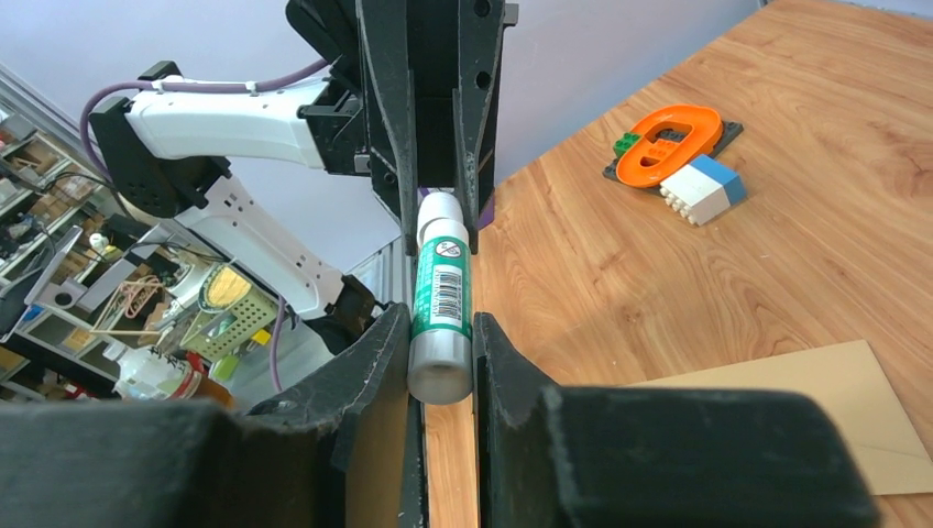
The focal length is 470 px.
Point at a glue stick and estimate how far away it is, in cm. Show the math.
Position in the image: (441, 325)
Opposite edges: (415, 298), (470, 298)
Apparent size = 470 − 415 = 55 px
Real size ≈ 1.7 cm
Depth = focal length × real size ÷ apparent size = 470 × 1.7 ÷ 55 = 14.5 cm
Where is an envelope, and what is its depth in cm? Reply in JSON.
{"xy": [834, 373], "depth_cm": 35.1}
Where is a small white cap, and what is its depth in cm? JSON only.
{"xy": [438, 204], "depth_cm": 19.3}
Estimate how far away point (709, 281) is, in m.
0.467
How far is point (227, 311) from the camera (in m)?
0.978
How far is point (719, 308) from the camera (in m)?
0.442
